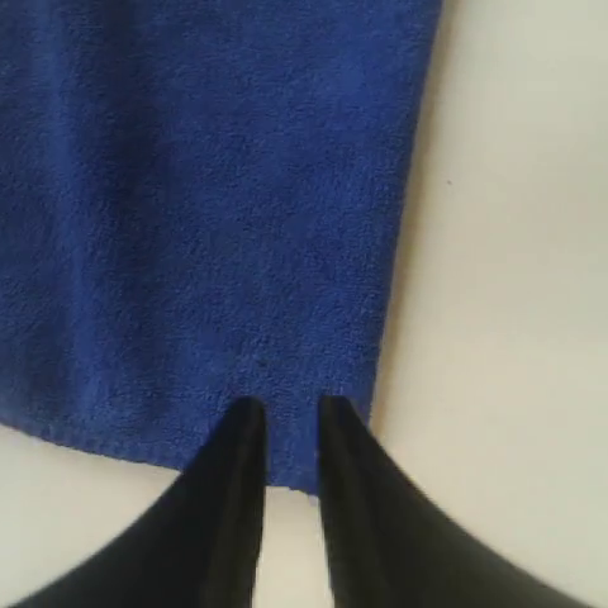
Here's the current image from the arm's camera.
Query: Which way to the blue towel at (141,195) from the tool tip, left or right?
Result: Easy: left.
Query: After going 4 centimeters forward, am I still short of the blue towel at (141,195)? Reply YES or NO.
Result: YES
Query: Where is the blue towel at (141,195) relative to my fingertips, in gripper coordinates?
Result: Move 4.6 centimeters to the left, 2.7 centimeters up and 9.2 centimeters forward.
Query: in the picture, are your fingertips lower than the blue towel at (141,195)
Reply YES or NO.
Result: YES.
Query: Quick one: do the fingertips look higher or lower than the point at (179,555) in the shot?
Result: The fingertips are higher in the shot.
